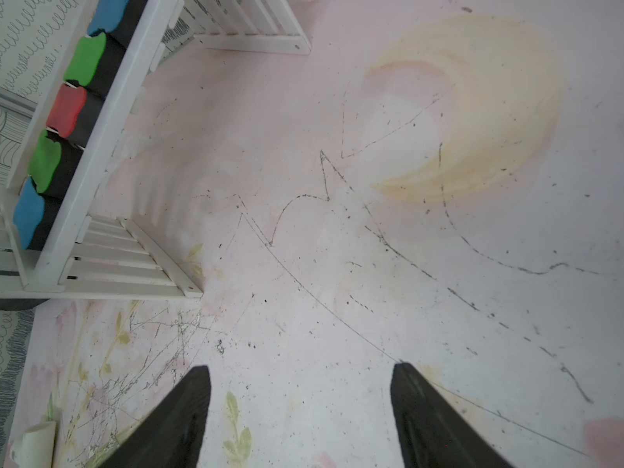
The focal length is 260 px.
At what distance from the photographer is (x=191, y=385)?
8.1 centimetres

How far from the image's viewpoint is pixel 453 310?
0.18 m

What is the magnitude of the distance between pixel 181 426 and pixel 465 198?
7.94 inches

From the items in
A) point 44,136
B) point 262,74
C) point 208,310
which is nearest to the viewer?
point 44,136

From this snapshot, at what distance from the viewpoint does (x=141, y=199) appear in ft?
1.30

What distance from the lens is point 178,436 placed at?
7.1cm

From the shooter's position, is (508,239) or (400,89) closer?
(508,239)

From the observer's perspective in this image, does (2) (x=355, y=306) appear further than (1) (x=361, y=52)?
No

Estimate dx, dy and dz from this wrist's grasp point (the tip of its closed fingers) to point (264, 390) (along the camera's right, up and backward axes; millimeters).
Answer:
(-38, -81, -138)

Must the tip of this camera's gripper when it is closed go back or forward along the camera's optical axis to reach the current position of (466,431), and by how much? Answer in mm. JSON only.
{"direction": "back", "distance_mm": 29}

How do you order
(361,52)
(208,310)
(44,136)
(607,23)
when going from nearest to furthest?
(607,23) → (44,136) → (361,52) → (208,310)

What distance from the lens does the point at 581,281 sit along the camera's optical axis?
0.516ft

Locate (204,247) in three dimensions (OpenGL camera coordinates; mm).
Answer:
(-129, -14, -308)

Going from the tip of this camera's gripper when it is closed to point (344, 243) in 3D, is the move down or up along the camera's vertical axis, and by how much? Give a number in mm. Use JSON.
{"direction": "up", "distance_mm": 41}

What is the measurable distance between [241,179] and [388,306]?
20.4 cm

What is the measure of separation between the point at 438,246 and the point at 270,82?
0.26 m

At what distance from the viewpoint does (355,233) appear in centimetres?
22.4

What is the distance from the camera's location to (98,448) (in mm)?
330

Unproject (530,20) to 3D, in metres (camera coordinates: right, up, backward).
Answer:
(0.156, 0.143, -0.194)

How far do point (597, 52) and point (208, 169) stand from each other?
1.160 feet

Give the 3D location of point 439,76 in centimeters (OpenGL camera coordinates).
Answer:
(10.3, 12.0, -21.7)

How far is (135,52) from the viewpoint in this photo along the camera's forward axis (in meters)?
0.17

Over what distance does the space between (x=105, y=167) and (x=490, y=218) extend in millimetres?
271

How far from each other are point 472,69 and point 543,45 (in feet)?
0.14

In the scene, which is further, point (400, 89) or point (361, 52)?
point (361, 52)

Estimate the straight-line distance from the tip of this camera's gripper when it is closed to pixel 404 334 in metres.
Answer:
0.12

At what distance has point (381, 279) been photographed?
0.21 metres
